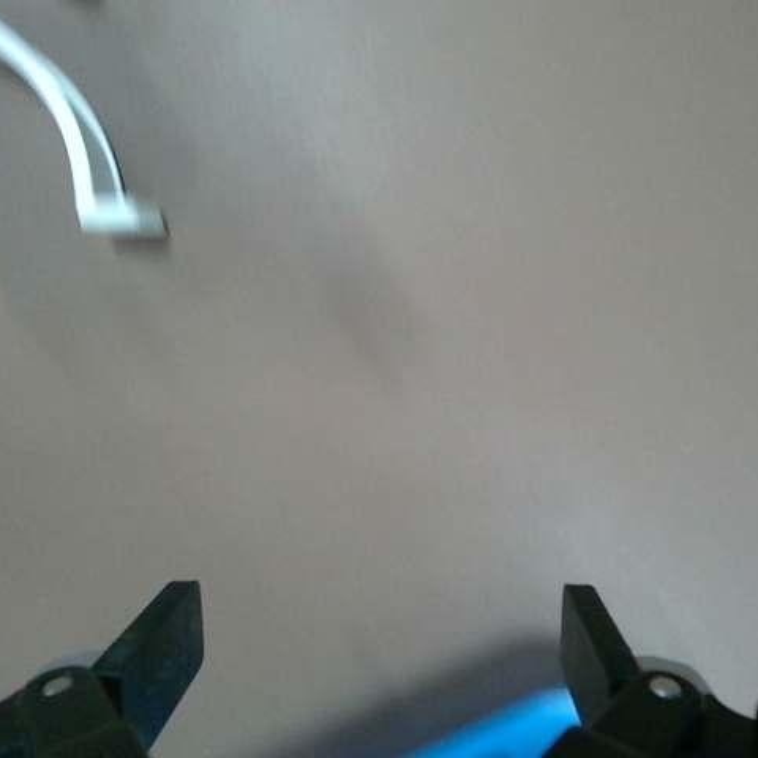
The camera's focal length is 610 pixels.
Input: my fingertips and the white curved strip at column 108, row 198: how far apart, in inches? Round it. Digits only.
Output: 8
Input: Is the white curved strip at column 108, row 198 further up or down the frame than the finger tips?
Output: up
